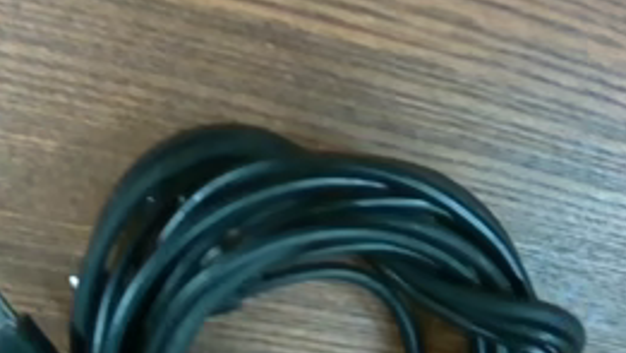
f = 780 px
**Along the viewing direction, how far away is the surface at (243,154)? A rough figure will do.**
14 cm

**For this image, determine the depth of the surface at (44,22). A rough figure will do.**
14 cm

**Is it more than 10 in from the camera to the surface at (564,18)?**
No

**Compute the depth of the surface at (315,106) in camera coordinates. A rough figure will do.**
16 cm

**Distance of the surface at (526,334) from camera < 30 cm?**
Yes

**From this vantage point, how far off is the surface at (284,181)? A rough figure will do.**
14 cm

